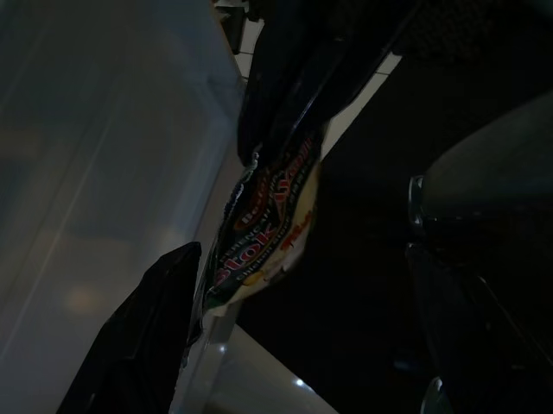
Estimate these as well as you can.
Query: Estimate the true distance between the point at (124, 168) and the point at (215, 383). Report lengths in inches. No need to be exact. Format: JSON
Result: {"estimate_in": 22}
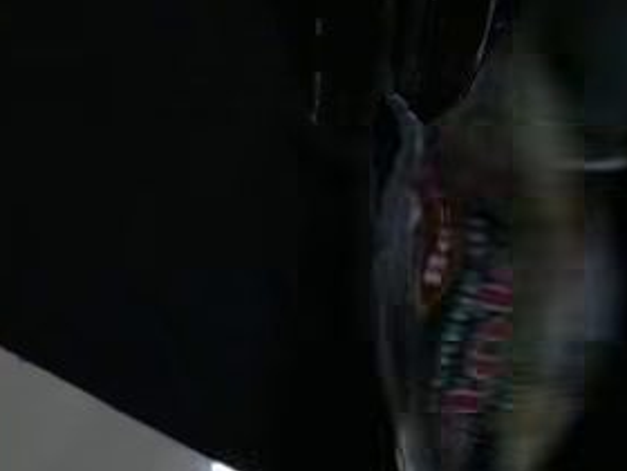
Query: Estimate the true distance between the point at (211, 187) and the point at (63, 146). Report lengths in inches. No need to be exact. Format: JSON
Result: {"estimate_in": 4}
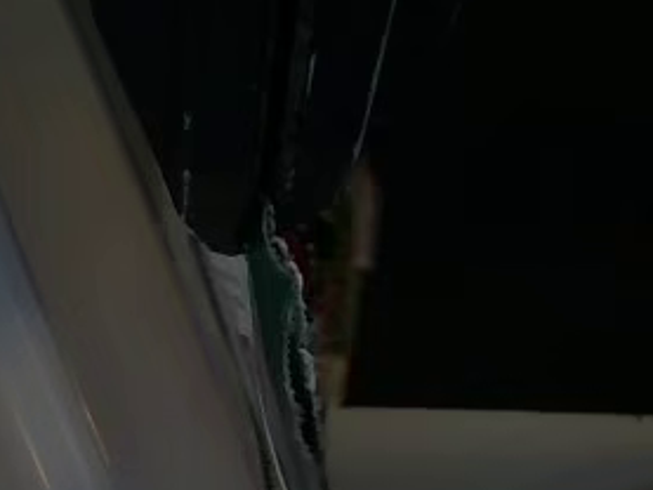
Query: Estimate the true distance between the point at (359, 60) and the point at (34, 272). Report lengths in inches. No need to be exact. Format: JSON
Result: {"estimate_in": 15}
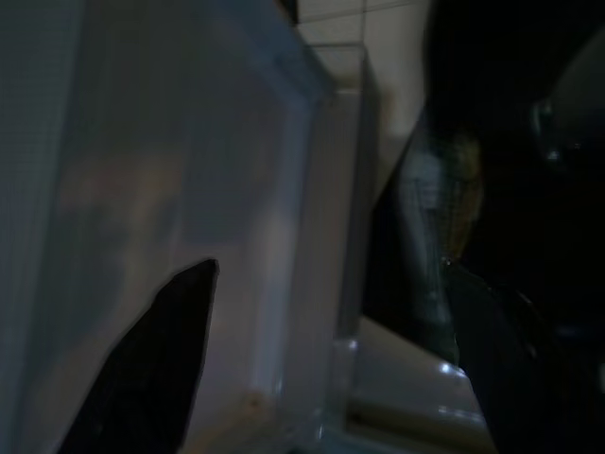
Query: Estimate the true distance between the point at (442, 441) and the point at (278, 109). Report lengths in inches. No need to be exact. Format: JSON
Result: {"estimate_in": 24}
